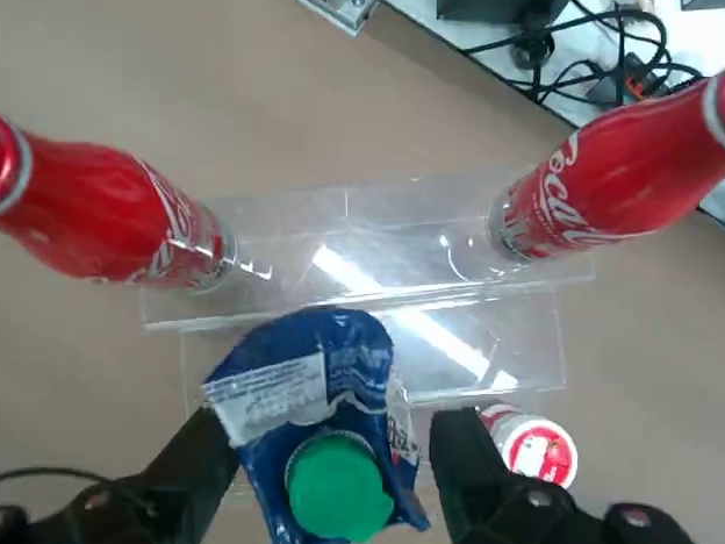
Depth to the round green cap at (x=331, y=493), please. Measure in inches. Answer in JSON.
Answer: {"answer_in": 5.6}
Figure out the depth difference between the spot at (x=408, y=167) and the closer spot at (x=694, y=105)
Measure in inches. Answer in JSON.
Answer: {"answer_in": 12.3}
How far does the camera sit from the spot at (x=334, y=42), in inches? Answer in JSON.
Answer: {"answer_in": 17.7}
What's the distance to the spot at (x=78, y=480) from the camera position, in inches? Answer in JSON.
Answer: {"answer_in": 16.1}
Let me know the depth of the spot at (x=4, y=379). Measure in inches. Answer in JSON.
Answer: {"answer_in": 16.3}
